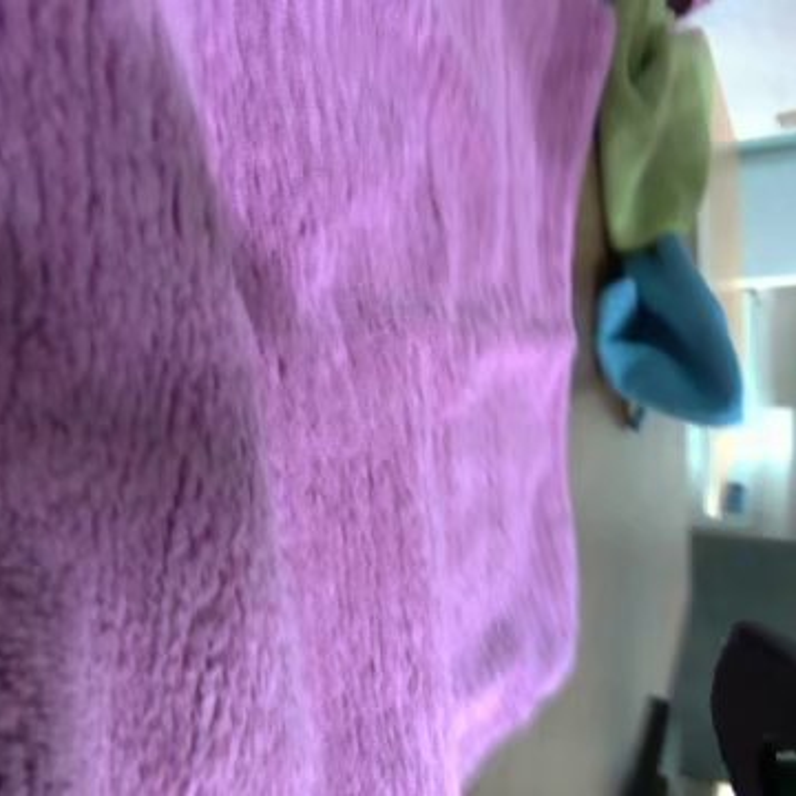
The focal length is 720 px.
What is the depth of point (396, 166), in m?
0.186
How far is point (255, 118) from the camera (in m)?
0.140
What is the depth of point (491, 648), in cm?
24.1
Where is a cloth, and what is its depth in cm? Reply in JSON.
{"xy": [666, 352], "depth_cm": 41.5}
